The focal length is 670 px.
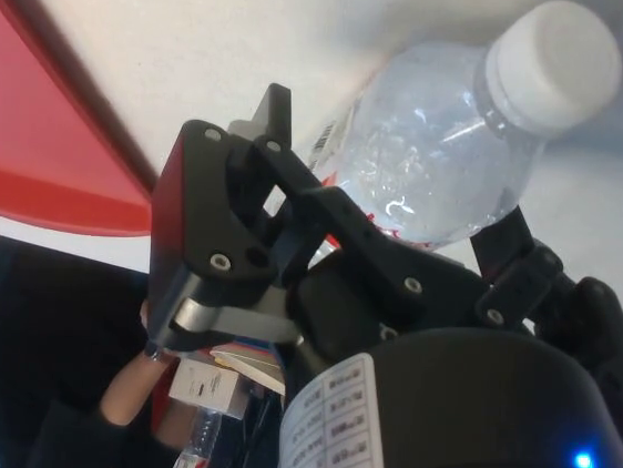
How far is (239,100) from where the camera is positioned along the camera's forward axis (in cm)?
31.6

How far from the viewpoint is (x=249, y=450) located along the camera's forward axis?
4289 millimetres

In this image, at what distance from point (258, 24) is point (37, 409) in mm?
1503

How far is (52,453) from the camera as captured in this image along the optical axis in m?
1.447

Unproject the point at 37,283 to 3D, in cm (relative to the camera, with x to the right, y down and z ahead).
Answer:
(-67.9, 12.2, 167.1)

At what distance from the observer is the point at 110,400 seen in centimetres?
146.2

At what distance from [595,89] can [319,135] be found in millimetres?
161

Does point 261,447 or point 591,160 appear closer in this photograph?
point 591,160

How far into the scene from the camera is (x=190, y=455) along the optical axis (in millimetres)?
1534

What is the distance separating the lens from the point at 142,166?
1.429ft

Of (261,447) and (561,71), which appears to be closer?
(561,71)

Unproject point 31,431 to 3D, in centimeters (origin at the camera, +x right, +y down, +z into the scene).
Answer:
(-63.7, 45.0, 153.5)

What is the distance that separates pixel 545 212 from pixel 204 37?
0.601 ft

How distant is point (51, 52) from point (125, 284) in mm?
1452

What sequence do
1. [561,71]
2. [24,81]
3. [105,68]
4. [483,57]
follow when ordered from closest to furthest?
[561,71] < [483,57] < [105,68] < [24,81]

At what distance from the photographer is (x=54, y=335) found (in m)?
1.603

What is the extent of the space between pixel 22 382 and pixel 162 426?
37.3 centimetres

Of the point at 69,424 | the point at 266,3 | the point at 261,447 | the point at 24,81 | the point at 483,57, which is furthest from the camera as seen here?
the point at 261,447

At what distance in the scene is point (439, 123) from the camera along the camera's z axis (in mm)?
198

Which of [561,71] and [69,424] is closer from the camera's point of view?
[561,71]

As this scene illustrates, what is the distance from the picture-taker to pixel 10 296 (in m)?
1.679

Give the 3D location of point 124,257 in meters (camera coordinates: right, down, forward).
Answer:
(-0.194, 0.025, 0.699)

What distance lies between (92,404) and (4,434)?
8.94 inches
